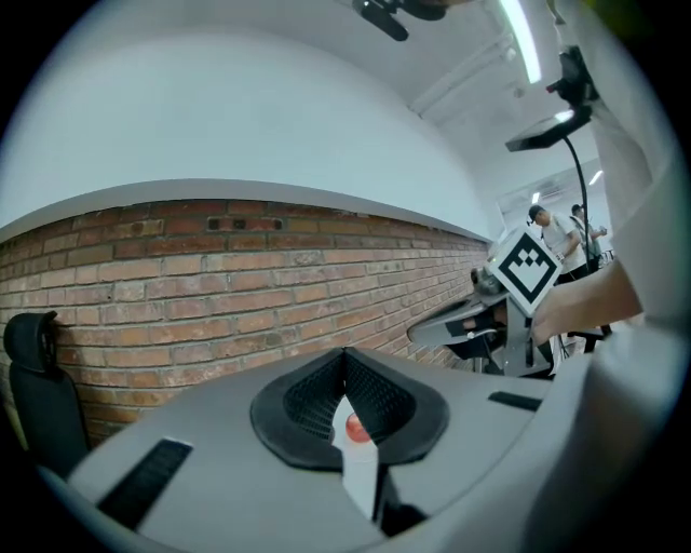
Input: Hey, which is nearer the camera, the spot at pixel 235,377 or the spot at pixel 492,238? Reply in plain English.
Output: The spot at pixel 235,377, it seems.
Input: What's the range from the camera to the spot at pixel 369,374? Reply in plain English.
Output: About 8.0 cm from the camera.
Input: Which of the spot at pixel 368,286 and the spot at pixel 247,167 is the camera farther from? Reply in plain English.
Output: The spot at pixel 368,286 sits farther back.
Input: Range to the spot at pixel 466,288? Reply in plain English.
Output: About 129.5 cm.
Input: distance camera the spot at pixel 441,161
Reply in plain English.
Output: Close to 116.0 cm.
